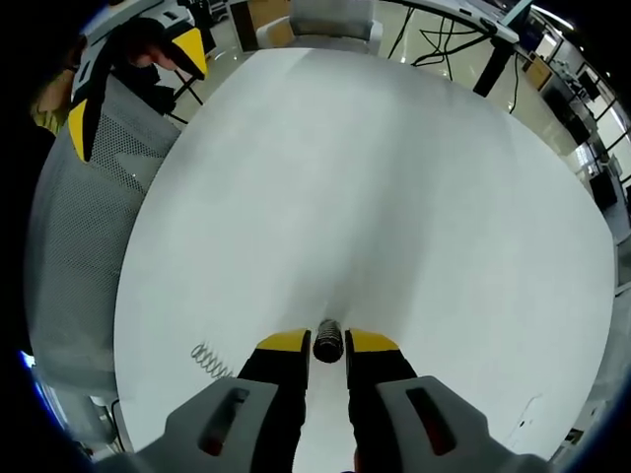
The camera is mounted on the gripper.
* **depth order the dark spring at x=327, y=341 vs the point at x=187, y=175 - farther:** the point at x=187, y=175
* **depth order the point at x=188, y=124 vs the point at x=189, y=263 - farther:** the point at x=188, y=124
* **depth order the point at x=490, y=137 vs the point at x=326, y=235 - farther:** the point at x=490, y=137
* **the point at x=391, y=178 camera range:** 17.6cm
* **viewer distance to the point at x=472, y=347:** 13.8cm
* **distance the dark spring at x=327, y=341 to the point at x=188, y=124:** 30.3cm
